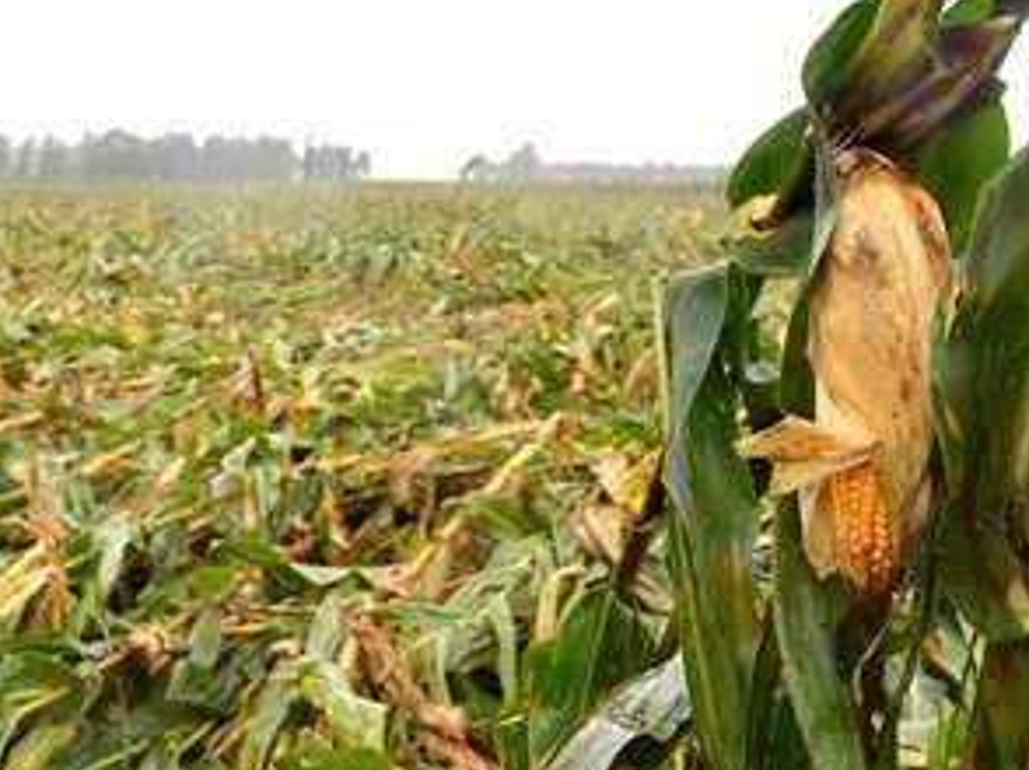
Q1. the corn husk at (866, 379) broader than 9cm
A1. No

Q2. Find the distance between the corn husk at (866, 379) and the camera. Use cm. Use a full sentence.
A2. Relative to the camera, the corn husk at (866, 379) sits at a depth of 74.6cm.

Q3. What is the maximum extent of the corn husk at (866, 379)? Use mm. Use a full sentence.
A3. Measured end to end, the corn husk at (866, 379) is approximately 198mm.

